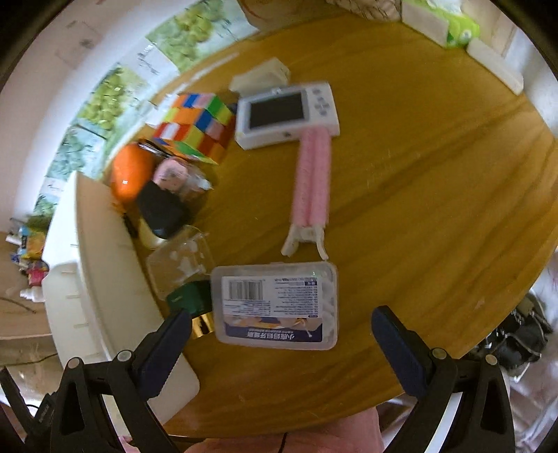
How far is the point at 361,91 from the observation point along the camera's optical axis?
0.175m

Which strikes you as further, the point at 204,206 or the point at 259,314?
the point at 204,206

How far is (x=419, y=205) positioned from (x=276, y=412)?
0.238 meters

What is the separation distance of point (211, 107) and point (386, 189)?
171mm

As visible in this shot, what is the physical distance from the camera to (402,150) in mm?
161

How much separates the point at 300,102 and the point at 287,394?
27.1cm

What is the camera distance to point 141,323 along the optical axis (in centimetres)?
16.6

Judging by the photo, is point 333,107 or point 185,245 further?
point 185,245

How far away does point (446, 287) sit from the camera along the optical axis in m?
0.142

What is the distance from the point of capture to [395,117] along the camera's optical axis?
0.164m

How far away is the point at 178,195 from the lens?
0.646 ft

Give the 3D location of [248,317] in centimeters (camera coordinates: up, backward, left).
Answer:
(-5.2, -14.9, 2.5)

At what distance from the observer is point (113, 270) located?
0.163 m

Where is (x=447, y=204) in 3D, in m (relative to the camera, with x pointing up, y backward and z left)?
(0.037, -0.147, -0.148)

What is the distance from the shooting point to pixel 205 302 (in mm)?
163

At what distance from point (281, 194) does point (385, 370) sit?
0.183m

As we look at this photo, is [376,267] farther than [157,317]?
No
